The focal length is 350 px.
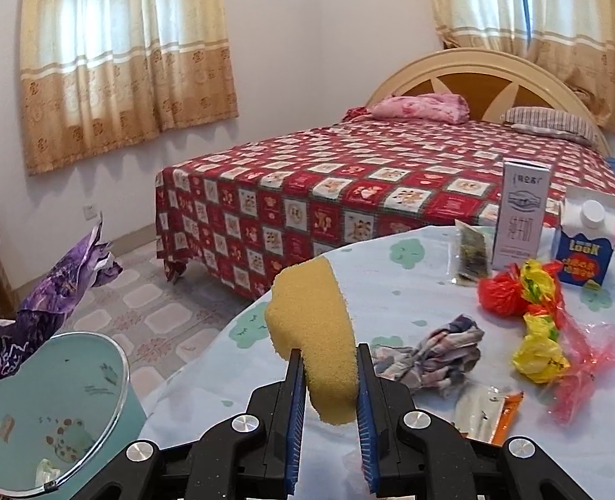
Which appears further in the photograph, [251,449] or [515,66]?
[515,66]

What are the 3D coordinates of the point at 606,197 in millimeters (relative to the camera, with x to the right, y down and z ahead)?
(331, -65, 276)

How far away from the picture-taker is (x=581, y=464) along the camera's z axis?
0.453ft

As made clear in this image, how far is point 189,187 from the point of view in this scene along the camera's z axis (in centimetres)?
121.1

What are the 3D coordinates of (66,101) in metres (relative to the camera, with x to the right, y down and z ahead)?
(-1.390, -0.871, 1.506)

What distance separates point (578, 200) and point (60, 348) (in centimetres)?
62.7

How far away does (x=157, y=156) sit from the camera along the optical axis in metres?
2.122

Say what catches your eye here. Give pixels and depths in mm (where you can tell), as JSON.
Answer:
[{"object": "crumpled cloth", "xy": [441, 352], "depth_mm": 219}, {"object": "round table", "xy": [610, 464]}, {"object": "bed", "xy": [385, 195], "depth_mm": 688}, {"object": "bin", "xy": [49, 408], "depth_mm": 321}, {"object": "yellow sponge", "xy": [315, 335], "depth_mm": 119}, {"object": "wrapper", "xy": [54, 296], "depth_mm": 180}]

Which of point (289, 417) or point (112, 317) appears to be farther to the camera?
point (112, 317)

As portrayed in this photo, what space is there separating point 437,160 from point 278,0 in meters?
2.463

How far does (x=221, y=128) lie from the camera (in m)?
2.420

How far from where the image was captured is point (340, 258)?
0.409 meters

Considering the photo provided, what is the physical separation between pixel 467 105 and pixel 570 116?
0.795 m

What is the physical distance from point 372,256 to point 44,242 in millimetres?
2091

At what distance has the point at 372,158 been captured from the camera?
932 millimetres

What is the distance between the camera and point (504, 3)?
1.667 meters

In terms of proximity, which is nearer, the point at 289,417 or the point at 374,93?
the point at 289,417

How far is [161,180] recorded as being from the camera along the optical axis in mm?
1375
